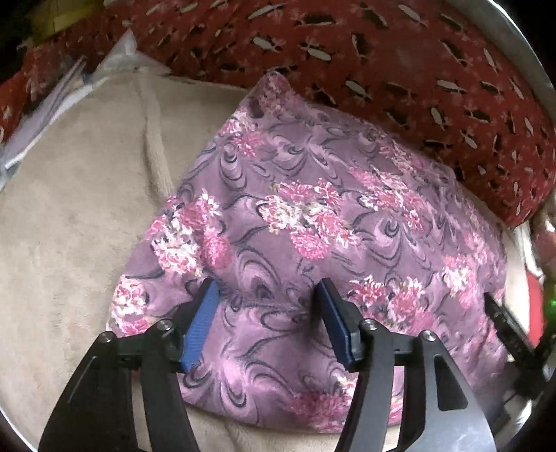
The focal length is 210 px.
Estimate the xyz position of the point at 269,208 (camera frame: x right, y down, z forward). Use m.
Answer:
(0.000, -0.013, 0.133)

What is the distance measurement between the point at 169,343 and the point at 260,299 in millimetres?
57

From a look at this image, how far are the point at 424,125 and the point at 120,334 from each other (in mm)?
401

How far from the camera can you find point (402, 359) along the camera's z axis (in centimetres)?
6.1

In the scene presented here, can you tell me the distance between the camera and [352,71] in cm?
20.8

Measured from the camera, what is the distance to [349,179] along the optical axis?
0.161 m

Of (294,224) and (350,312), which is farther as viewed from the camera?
(294,224)

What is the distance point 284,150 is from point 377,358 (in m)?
0.152

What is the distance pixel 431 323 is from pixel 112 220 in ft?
0.813

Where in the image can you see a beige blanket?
[76, 216]

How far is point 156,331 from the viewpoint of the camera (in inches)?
2.64

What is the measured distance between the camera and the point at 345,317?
0.081 meters

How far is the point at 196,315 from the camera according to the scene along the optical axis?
0.269 ft

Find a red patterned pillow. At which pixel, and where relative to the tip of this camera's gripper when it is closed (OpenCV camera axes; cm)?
[400,70], offset (16.8, -23.8, 4.8)

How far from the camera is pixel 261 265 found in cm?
11.7

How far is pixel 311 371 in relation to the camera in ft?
0.311

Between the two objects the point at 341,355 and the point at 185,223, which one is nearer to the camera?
the point at 341,355

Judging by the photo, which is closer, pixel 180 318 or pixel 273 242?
pixel 180 318

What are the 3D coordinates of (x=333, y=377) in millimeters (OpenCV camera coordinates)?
(35, 81, 93)
